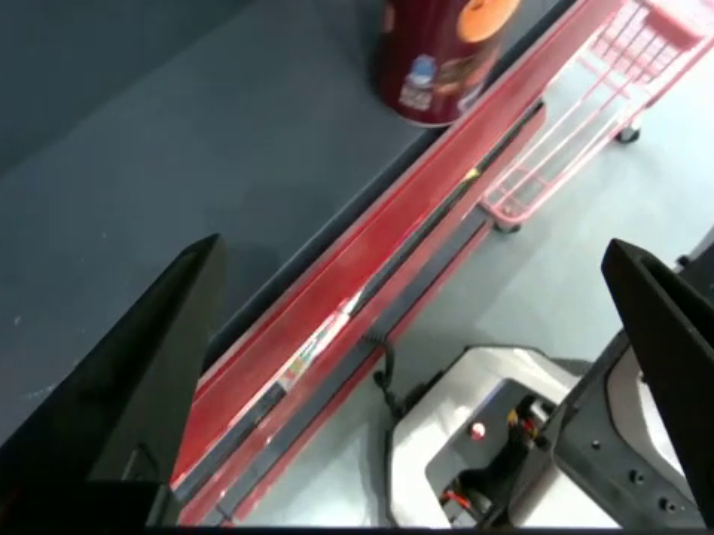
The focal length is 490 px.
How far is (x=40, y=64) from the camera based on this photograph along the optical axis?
281mm

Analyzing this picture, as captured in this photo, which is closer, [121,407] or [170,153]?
[121,407]

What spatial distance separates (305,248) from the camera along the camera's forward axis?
25.5cm

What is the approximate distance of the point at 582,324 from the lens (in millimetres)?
1297

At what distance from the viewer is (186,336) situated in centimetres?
10.2

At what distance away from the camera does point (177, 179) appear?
0.263 metres

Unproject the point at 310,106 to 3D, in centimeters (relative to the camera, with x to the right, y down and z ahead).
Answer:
(-2.7, -9.3, 28.5)

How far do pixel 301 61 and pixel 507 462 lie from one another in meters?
0.898

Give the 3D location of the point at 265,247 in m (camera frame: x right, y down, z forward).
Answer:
(-0.047, -0.010, 0.253)

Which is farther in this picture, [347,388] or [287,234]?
[347,388]

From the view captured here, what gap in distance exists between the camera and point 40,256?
24.4 centimetres

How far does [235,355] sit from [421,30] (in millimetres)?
176

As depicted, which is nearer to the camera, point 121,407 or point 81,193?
point 121,407

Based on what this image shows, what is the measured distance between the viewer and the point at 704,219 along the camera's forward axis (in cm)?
143.0

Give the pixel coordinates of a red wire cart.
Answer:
[606, 89]

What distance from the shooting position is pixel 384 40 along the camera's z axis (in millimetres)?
255

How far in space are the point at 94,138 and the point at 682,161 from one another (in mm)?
1712

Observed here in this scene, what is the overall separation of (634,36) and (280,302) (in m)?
0.739
